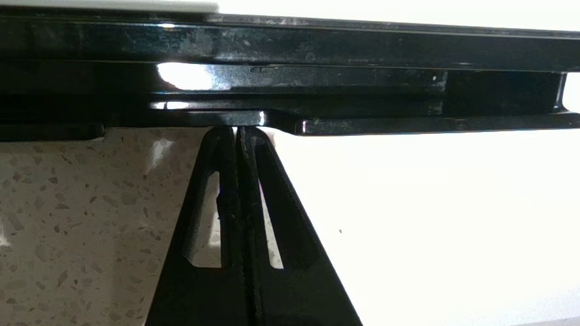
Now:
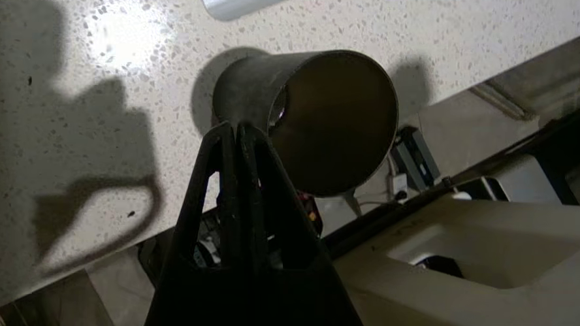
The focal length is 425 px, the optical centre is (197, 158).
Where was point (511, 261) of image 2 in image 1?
out of view
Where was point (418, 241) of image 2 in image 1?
out of view
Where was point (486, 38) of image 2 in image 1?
out of view
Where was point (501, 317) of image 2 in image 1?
out of view
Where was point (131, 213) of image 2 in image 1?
out of view
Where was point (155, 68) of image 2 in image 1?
out of view
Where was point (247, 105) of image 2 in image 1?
out of view
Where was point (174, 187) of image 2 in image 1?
out of view
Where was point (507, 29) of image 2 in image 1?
out of view
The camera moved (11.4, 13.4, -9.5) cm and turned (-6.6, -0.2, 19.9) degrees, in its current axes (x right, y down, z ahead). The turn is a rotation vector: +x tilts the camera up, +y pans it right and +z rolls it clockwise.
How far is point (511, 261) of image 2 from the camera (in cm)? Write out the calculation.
In image 1: out of view, so can't triangulate
Depth by eye ≈ 32.9 cm
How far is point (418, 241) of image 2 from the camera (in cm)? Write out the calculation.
In image 1: out of view, so can't triangulate
Depth by eye ≈ 39.4 cm
